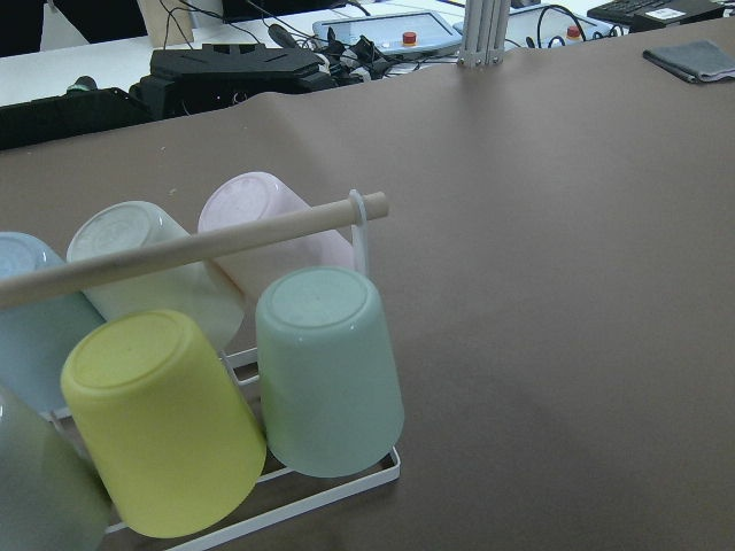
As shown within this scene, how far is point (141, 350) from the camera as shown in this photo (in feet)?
0.71

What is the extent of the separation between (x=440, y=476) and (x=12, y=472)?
24.1 cm

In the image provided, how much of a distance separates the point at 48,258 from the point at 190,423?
0.12 meters

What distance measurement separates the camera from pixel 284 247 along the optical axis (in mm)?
297

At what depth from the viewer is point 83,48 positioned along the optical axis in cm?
118.2

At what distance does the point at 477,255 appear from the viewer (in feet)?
1.67

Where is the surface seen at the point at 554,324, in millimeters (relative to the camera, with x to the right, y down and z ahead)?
(155, 38, 445)

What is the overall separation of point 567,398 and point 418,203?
0.870ft

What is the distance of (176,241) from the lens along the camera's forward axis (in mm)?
247

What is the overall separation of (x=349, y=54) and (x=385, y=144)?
45.2 centimetres

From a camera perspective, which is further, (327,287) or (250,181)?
(250,181)

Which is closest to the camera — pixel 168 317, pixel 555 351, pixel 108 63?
pixel 168 317

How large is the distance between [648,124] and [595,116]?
67 millimetres

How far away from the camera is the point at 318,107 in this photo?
0.74 meters

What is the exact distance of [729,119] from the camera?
2.343ft

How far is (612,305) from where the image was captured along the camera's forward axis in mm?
461

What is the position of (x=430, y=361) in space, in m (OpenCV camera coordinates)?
(0.048, 0.064, 0.417)

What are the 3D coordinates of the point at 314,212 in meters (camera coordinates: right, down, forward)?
(-0.027, -0.033, 0.263)

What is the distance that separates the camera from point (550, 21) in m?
1.23

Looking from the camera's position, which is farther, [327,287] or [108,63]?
[108,63]

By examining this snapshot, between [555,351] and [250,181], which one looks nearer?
[250,181]

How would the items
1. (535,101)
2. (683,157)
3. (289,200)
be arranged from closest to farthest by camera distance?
(289,200) < (683,157) < (535,101)

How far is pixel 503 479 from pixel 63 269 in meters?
0.28
